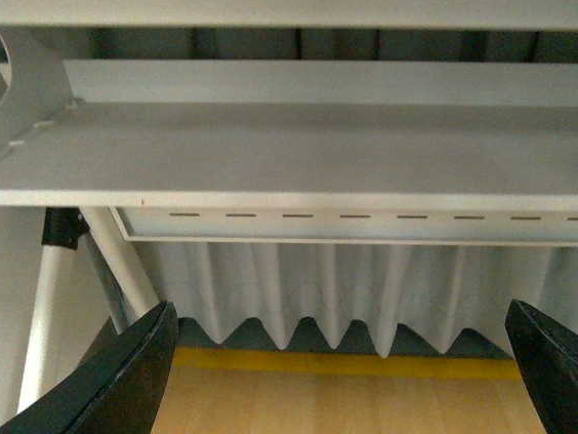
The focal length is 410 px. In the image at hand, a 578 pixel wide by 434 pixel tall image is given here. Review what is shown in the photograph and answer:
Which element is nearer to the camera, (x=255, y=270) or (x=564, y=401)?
(x=564, y=401)

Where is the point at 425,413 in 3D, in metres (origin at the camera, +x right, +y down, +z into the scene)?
(0.251, 0.361, 0.738)

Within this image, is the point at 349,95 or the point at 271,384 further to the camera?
the point at 271,384

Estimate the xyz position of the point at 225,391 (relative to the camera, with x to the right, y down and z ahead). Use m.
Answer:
(-0.120, 0.333, 0.782)

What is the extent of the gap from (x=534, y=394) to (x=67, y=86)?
0.661 metres

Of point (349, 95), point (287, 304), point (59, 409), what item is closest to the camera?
point (59, 409)

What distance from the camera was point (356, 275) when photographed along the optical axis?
802 millimetres

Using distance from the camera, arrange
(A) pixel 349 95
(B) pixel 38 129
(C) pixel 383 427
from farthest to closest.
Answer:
(C) pixel 383 427
(A) pixel 349 95
(B) pixel 38 129

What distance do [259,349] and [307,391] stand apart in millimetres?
136

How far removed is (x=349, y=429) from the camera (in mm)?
724

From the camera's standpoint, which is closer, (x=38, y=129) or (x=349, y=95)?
(x=38, y=129)

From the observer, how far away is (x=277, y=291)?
78.0 centimetres

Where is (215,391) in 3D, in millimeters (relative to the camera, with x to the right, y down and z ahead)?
(-140, 333, 782)

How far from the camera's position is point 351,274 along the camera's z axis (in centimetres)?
80.5

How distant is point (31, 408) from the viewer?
67 millimetres

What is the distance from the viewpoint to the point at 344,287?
78.4 centimetres

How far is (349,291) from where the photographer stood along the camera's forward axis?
0.774 m

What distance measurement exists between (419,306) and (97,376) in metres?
0.784

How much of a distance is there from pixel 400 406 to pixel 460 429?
108 millimetres

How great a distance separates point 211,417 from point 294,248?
0.343 m

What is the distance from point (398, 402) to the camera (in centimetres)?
75.7

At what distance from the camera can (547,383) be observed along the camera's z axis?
0.269 feet

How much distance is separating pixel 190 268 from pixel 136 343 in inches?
29.11
